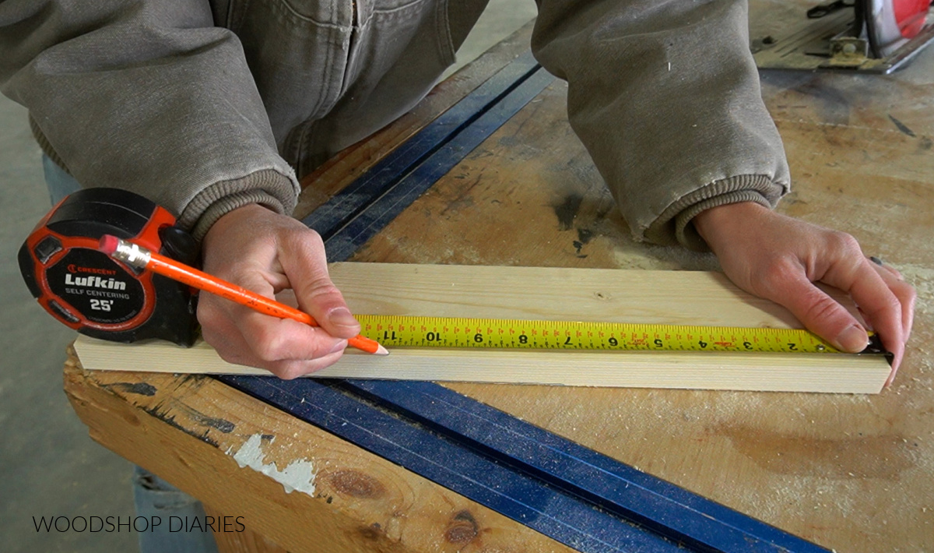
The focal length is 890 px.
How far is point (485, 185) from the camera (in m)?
0.665
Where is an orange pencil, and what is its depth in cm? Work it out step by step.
Location: (215, 285)
Edge pixels: (100, 240), (388, 352)
Size in the image = √((388 − 100)² + (352 − 240)²) = 309 px
Physical size ≈ 15.1 cm
Distance = focal length × physical size ÷ size in the image = 890 × 15.1 ÷ 309 = 43.5 cm
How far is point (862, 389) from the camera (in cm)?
52.0
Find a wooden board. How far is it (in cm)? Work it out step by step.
Location: (551, 308)
Edge pixels: (80, 341), (882, 357)
Size in the image = √((882 − 80)² + (357 − 341)²) = 802 px
Physical size ≈ 48.7 cm
Distance = focal length × physical size ÷ size in the image = 890 × 48.7 ÷ 802 = 54.0 cm
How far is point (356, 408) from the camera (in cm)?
51.0
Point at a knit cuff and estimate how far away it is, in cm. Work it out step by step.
Location: (705, 201)
Edge pixels: (645, 237), (770, 181)
Size in the image = √((770 − 645)² + (237 − 181)²) = 137 px
Physical size ≈ 8.8 cm
Distance = focal length × physical size ÷ size in the image = 890 × 8.8 ÷ 137 = 57.2 cm
